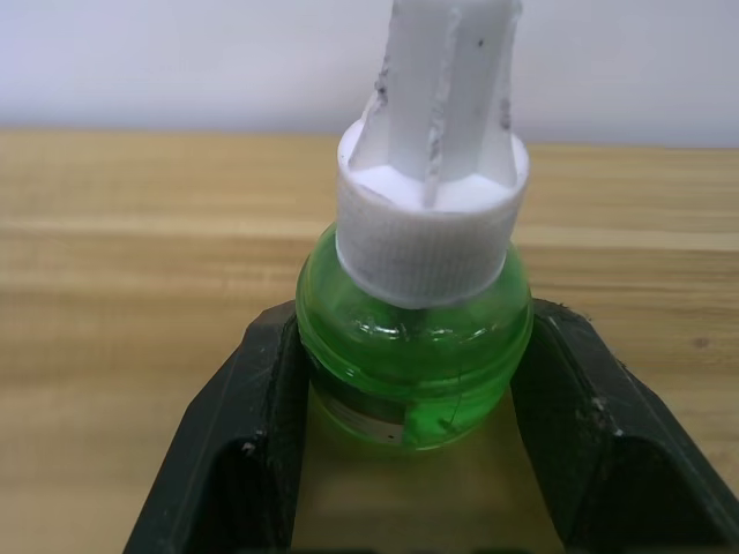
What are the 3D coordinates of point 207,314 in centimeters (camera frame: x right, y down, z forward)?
(-3.8, 1.0, 11.1)

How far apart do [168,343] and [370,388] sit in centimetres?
5.8

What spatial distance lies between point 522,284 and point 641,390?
23 mm

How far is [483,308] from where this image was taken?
6.6 cm

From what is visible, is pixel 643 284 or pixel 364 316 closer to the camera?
pixel 364 316

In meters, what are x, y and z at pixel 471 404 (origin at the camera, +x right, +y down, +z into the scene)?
(0.017, 0.021, 0.074)

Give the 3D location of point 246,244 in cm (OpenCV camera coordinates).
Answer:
(-3.4, -0.8, 12.9)

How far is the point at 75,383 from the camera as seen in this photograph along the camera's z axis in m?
0.096

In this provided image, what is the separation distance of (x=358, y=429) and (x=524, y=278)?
0.038m

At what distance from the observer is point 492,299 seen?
67mm

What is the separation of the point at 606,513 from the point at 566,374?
0.064ft

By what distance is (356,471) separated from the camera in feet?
0.274

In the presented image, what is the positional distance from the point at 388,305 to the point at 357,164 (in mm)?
19

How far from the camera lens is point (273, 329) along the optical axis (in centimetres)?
7.4

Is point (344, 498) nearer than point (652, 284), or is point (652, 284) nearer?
point (344, 498)

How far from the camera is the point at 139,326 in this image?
0.108 meters

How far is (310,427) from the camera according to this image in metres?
0.087

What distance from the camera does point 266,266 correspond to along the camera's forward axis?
0.122m

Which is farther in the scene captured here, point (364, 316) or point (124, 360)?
point (124, 360)

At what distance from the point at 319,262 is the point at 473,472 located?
50 mm

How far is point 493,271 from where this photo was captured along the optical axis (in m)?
0.062
